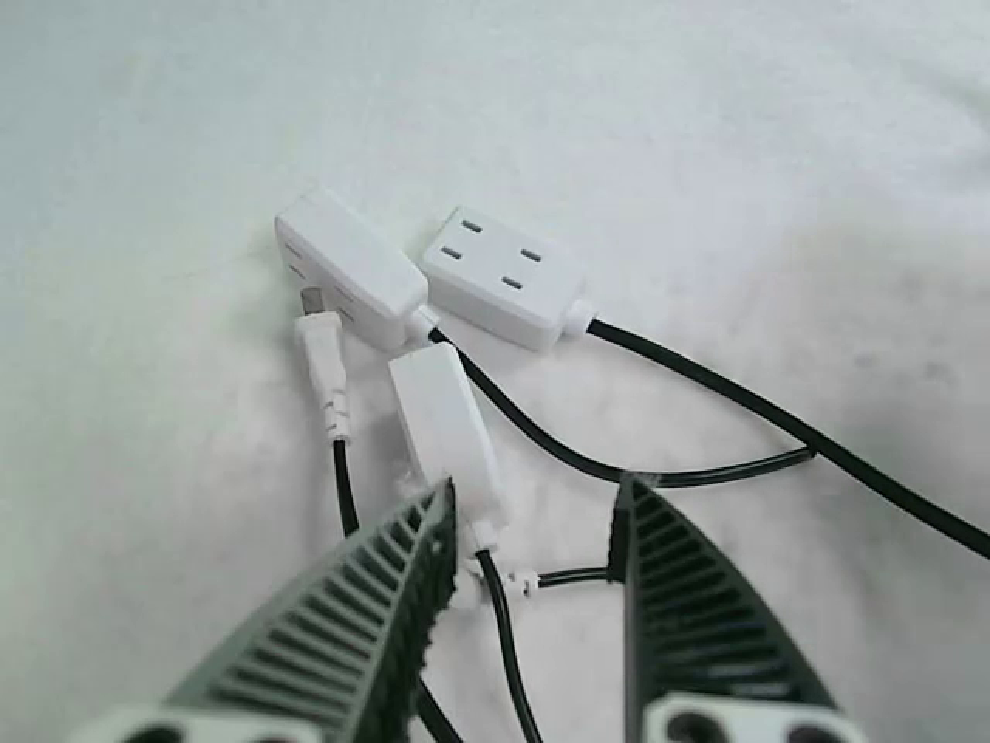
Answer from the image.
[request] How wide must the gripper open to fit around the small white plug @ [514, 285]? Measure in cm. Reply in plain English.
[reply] The real-world width of the small white plug @ [514, 285] is close to 2.8 cm.
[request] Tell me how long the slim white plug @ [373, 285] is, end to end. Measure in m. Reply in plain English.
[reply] In the real world, the longest dimension of the slim white plug @ [373, 285] is about 0.053 m.
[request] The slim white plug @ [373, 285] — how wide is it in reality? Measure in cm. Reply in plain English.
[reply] For the slim white plug @ [373, 285], the width is 2.5 cm.
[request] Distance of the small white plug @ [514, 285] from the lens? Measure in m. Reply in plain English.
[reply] The small white plug @ [514, 285] sits 0.191 m from the camera.
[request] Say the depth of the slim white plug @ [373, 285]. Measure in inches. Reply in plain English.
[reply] From the lens, the slim white plug @ [373, 285] is about 7.3 in away.
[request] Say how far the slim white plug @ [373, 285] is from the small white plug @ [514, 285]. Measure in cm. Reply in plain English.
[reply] The 3D distance between the slim white plug @ [373, 285] and the small white plug @ [514, 285] comes to 3.8 cm.
